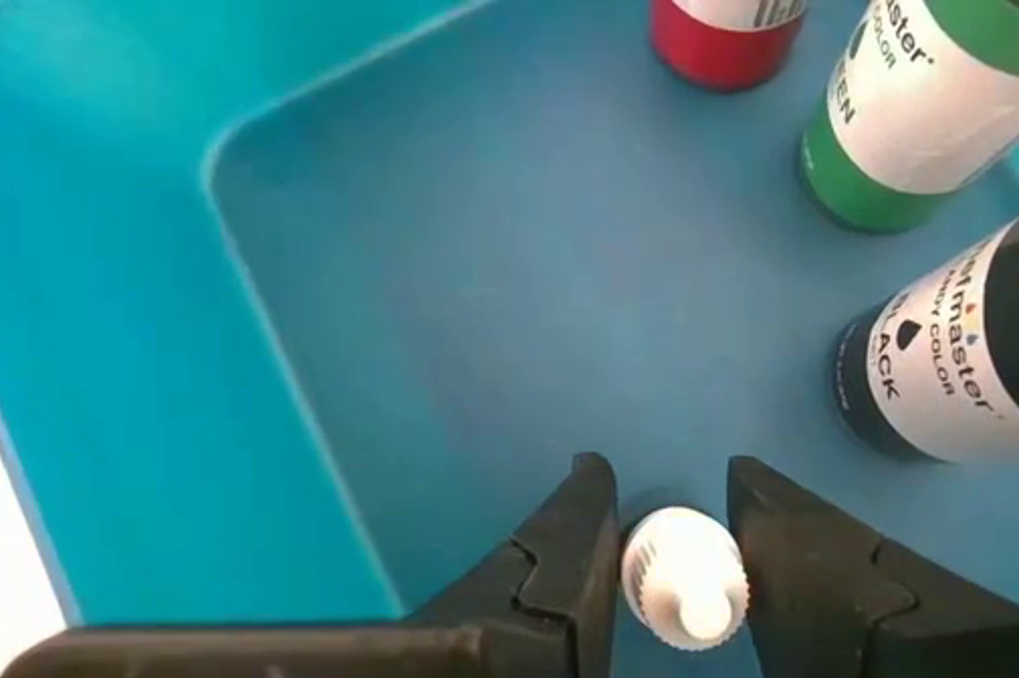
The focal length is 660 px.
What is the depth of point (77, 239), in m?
0.10
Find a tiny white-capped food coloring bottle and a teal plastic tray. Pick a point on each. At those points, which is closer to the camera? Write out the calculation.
Tiny white-capped food coloring bottle: pixel (683, 578), depth ≈ 8.2 cm
Teal plastic tray: pixel (265, 364), depth ≈ 14.0 cm
Compare the depths: 8.2 < 14.0
Closer: tiny white-capped food coloring bottle
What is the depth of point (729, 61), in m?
0.14
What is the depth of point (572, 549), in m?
0.07
